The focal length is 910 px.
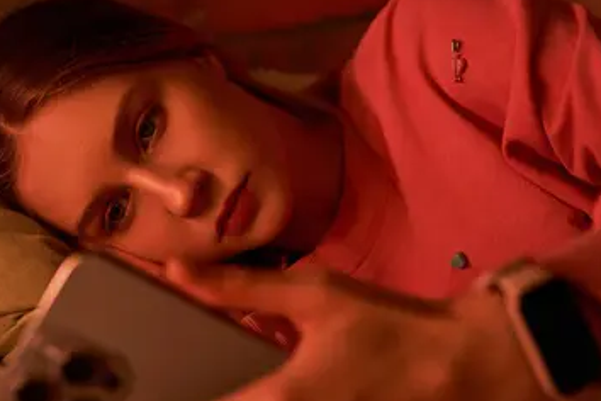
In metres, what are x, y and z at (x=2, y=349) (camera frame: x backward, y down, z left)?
(-0.95, 0.16, 0.31)

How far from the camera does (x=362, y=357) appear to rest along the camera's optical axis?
47 centimetres

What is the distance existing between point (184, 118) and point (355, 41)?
0.55 meters

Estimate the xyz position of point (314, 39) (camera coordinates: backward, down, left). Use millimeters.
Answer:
(-1358, -238, -21)

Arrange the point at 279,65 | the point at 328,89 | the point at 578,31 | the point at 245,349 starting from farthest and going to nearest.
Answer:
the point at 279,65, the point at 328,89, the point at 578,31, the point at 245,349

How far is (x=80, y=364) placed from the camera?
0.53 meters

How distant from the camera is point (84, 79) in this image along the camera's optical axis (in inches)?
35.0

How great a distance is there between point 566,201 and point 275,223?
0.28m

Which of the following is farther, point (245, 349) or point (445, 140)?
point (445, 140)

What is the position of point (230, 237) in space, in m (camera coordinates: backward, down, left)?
(-0.88, 0.04, 0.07)

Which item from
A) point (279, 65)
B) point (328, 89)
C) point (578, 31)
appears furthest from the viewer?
point (279, 65)

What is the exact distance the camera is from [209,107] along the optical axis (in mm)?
886

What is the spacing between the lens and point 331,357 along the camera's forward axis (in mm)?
465

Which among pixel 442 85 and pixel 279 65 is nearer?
pixel 442 85

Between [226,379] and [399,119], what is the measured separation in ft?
1.47

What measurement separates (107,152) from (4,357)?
10.8 inches

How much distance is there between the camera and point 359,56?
100 cm

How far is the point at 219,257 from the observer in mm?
912

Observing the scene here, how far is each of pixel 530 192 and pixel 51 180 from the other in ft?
1.51

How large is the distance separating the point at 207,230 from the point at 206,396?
326mm

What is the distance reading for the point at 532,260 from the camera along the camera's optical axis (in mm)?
510

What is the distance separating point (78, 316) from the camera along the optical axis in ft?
1.73

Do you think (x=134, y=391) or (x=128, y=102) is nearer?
(x=134, y=391)
